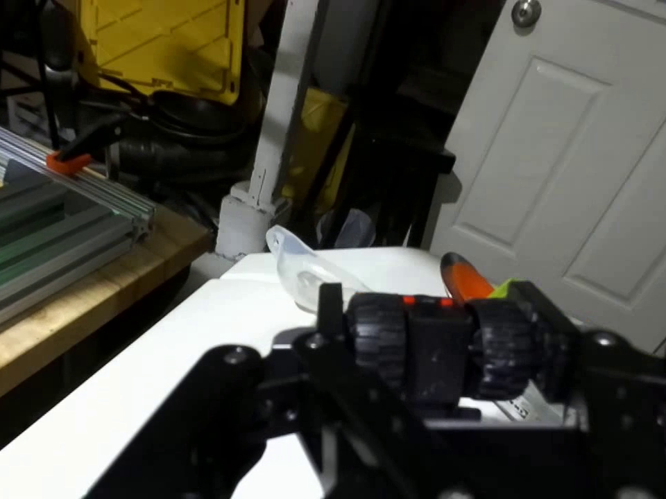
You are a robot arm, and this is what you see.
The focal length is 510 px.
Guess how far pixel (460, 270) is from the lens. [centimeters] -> around 36.2 cm
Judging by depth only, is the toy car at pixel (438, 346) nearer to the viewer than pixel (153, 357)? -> yes
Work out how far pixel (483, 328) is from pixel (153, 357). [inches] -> around 9.3 in
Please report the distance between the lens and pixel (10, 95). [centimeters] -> around 202.5 cm
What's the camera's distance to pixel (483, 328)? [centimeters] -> around 14.2 cm
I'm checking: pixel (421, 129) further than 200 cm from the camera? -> no
